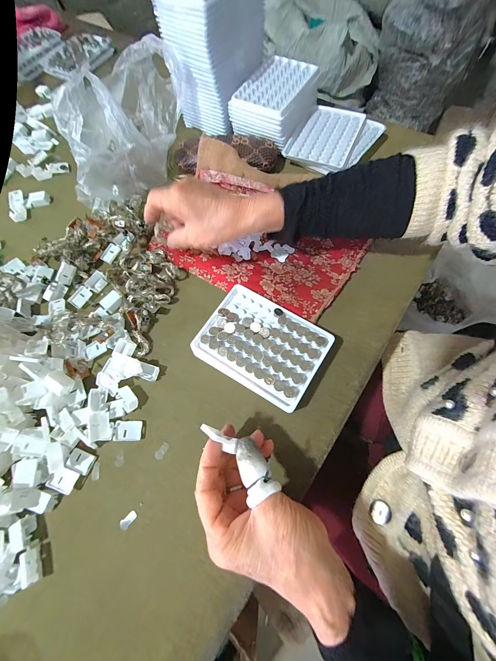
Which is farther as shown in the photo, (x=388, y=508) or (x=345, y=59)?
(x=345, y=59)

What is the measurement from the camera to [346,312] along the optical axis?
1.086ft

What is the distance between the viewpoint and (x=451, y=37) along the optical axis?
1039 millimetres

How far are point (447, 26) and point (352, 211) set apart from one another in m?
1.417

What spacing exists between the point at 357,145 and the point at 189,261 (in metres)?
0.322

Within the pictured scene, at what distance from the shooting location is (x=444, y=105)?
4.386 ft

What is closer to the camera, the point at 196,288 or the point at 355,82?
the point at 196,288

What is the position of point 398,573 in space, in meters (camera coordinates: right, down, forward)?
(0.150, 0.242, 0.264)

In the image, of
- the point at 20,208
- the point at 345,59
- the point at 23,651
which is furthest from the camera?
the point at 345,59

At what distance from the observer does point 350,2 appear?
129.0cm

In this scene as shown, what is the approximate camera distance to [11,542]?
0.250m

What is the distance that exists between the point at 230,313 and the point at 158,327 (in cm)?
10.2

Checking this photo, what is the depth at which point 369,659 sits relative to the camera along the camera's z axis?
7.02 inches

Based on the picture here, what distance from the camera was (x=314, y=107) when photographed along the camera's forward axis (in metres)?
0.439

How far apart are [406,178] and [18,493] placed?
18.82 inches

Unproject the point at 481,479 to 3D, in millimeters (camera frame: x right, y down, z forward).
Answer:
(142, 91, 161)

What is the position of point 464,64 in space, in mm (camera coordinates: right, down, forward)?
(957, -1176, 1170)

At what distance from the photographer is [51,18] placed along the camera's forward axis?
0.636 m

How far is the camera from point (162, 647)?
224 mm

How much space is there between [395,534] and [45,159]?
740mm

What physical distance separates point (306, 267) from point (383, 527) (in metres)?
0.306

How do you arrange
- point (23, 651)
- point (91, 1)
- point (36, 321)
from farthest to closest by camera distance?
point (91, 1) → point (36, 321) → point (23, 651)
